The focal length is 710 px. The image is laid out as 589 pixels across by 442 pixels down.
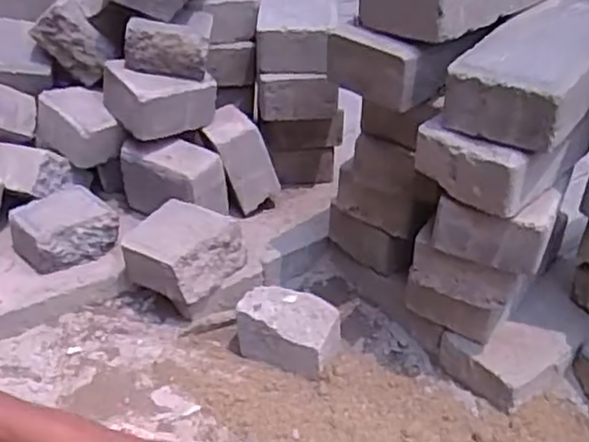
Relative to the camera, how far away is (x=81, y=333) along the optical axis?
33.75 inches

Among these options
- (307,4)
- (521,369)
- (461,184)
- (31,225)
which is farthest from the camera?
(307,4)

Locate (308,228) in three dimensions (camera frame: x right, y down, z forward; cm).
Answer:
(1.9, 1.1, 94.2)

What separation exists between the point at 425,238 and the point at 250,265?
245 millimetres

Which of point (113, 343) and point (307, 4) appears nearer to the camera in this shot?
point (113, 343)

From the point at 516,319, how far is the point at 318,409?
24.7 cm

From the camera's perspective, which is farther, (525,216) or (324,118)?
(324,118)

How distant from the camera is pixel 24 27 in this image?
3.002 ft

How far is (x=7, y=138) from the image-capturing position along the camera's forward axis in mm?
891

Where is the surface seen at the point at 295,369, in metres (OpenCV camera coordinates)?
(0.001, 0.170, 0.817)

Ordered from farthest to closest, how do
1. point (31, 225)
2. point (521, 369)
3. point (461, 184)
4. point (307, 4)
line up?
point (307, 4) → point (31, 225) → point (521, 369) → point (461, 184)

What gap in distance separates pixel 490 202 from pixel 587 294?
0.23 meters

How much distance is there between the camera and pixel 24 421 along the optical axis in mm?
380

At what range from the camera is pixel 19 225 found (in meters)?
0.85

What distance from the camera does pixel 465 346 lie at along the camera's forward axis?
787mm

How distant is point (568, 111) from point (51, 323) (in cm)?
61.7

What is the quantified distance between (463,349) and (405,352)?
0.242 ft

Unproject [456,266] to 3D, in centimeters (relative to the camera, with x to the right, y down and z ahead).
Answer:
(16.1, 4.6, 71.7)

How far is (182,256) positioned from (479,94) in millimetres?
374

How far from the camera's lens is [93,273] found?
0.88 metres

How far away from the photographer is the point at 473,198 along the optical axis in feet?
2.14

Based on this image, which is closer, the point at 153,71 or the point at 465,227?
the point at 465,227

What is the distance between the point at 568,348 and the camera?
773mm
